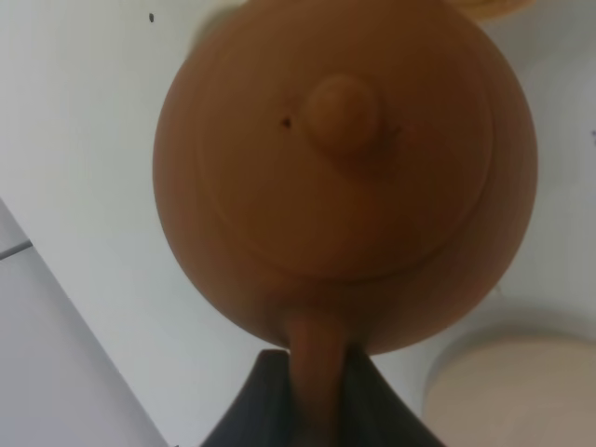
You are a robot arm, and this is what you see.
Operator: What's the 3D distance the surface at (377, 433) to the surface at (100, 222)?
a) 32.8 cm b) 67.8 cm c) 22.8 cm d) 47.2 cm
Robot: c
Operator: Measure how much further back the surface at (588, 73) is relative to the surface at (377, 433).
a) 19.1 cm b) 9.5 cm
Robot: b
Operator: Need depth of the surface at (100, 222) from the camera.
a) 11.0 cm b) 17.4 cm c) 27.6 cm
Robot: c
Operator: Could you estimate how far the surface at (81, 115) is from the camera?
a) 16.3 cm b) 10.3 cm c) 25.7 cm
Robot: c
Operator: Compute the depth of the surface at (593, 331) in camera coordinates.
a) 5.7 cm b) 10.5 cm c) 19.4 cm
Robot: c
Operator: How far is the surface at (537, 323) from where the picture was taken?
a) 38.7 cm b) 10.3 cm c) 19.9 cm d) 75.1 cm
Robot: c
